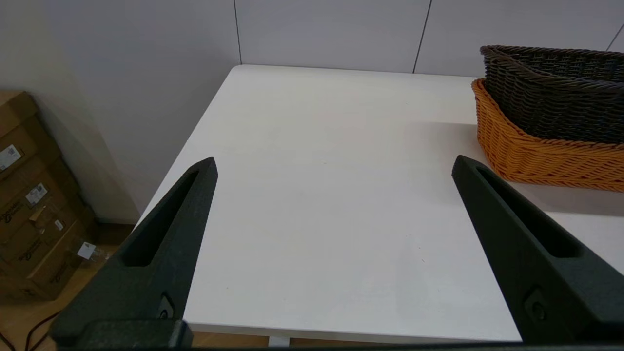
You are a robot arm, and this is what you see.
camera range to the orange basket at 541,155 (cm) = 40.2
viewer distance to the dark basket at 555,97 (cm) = 36.4
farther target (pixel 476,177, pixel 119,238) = pixel 119,238
